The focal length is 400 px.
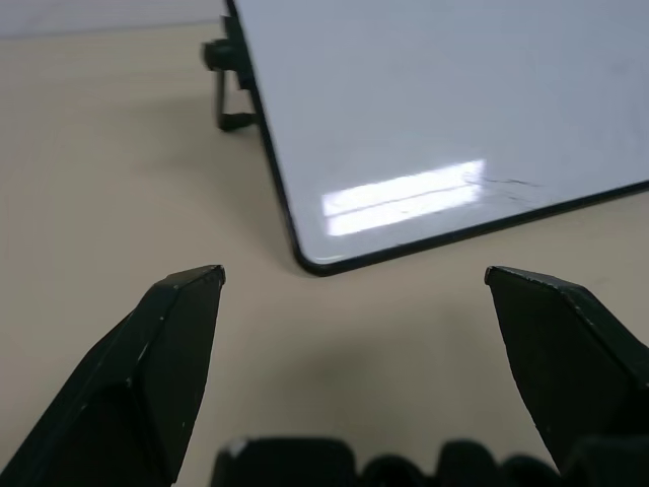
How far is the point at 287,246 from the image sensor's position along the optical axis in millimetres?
182

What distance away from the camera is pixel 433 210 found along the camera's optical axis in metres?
0.167

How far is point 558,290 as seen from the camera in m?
0.076

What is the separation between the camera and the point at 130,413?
6.0 centimetres

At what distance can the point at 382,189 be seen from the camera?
0.165 meters

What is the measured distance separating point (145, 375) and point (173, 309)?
1.3cm

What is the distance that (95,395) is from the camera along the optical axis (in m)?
0.057

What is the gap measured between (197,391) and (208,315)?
17 millimetres

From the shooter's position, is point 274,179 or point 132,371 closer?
point 132,371

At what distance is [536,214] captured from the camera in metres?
0.178

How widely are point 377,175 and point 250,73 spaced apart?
0.065m

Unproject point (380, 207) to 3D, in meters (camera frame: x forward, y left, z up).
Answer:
(0.163, -0.023, 0.015)

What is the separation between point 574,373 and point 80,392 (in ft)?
0.265

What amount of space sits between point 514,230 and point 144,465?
176 mm

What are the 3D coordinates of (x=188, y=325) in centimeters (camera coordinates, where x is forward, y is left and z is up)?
(7.7, 2.6, -1.6)

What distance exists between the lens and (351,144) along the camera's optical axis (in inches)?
6.51

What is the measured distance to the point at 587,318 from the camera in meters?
0.069

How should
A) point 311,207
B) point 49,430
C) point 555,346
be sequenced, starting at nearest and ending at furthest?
point 49,430, point 555,346, point 311,207

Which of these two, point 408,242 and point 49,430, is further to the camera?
point 408,242

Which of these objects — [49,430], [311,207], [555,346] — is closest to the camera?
[49,430]

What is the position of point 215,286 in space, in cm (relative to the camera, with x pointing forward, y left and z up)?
(9.7, 2.6, -1.0)

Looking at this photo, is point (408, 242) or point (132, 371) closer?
point (132, 371)
